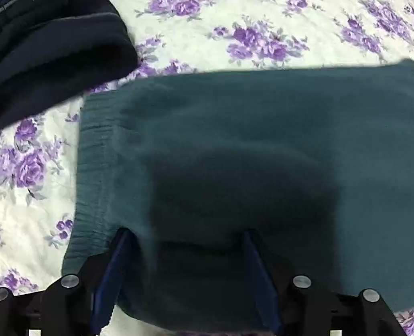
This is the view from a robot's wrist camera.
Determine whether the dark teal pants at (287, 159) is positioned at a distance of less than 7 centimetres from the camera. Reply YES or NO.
NO
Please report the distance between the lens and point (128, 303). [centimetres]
10.6 centimetres
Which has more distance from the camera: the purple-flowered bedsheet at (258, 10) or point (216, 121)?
The purple-flowered bedsheet at (258, 10)
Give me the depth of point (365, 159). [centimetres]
12.9 centimetres
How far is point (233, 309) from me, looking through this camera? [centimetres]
10.6 centimetres
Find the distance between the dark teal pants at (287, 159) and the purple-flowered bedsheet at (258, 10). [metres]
0.129 metres
